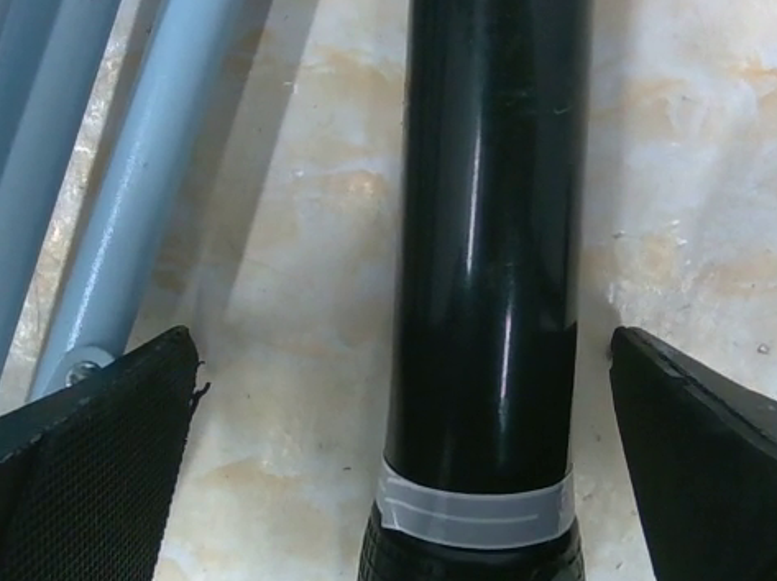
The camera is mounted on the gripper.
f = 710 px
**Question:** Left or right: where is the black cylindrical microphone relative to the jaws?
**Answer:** Right.

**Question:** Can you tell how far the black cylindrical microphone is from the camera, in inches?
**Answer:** About 4.6 inches.

